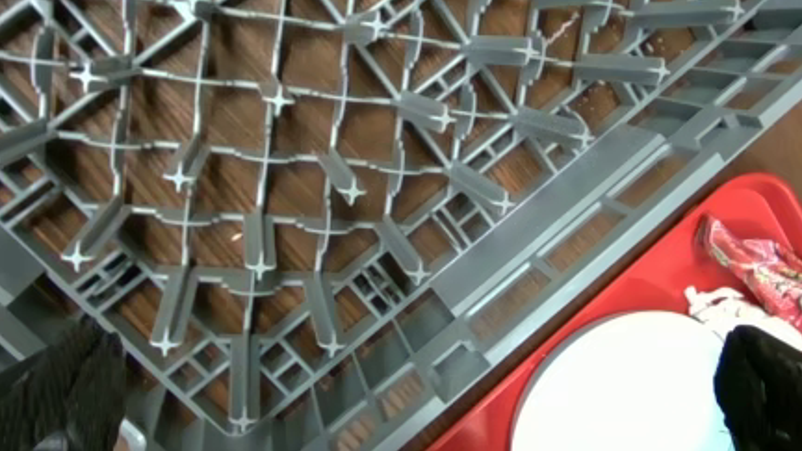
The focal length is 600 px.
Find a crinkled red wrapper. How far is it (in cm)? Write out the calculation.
Position in the image: (788, 284)
Edges: (748, 288), (775, 241)
Span in the image = √((775 - 748)² + (288 - 241)²) = 54 px
Actual span ≈ 4.0 cm
Depth = focal length × actual span / span in the image = 600 × 4.0 / 54 = 44.4 cm
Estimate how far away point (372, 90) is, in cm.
35.3
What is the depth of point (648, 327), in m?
0.43
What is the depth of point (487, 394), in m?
0.41
